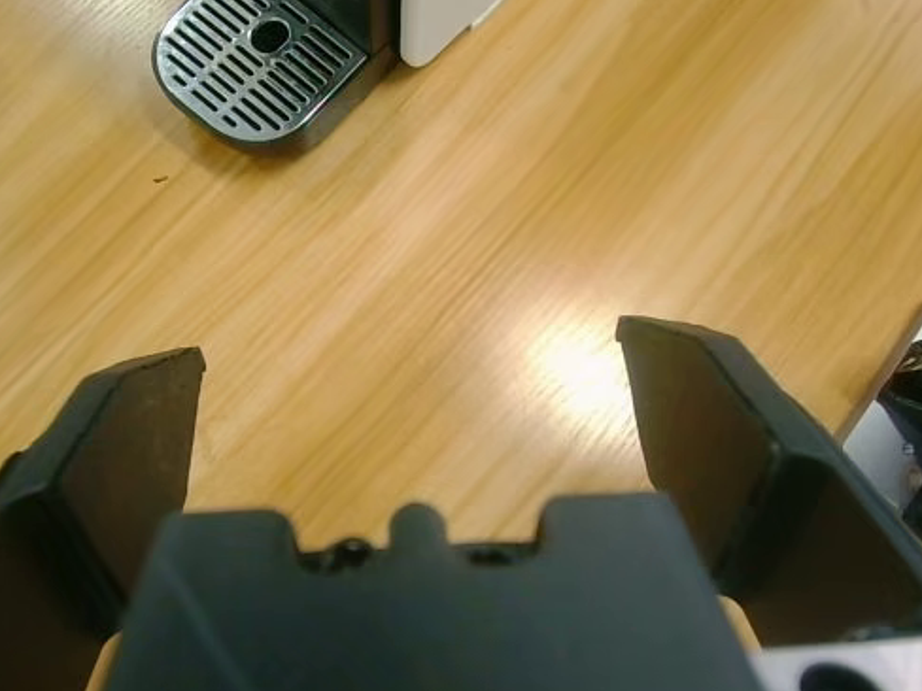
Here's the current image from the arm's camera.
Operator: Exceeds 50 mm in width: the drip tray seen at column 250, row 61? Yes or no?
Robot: yes
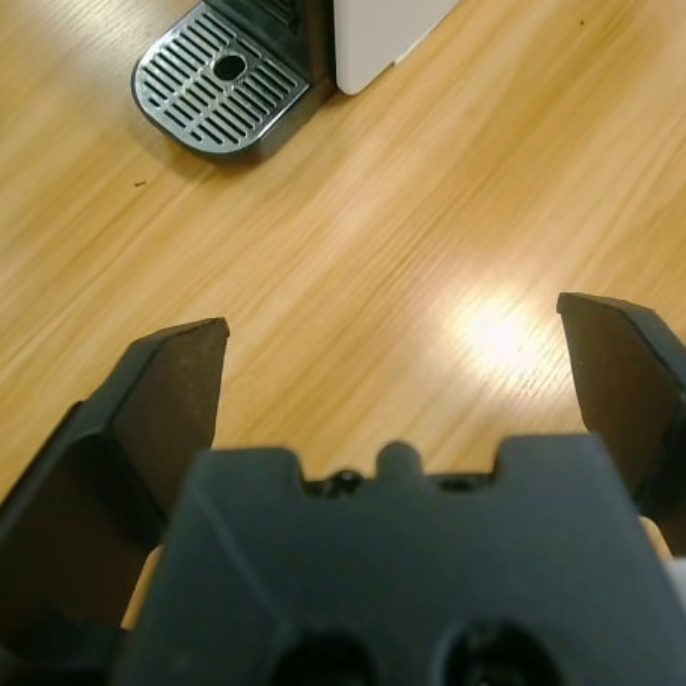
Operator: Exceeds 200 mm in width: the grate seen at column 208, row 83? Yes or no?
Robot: no
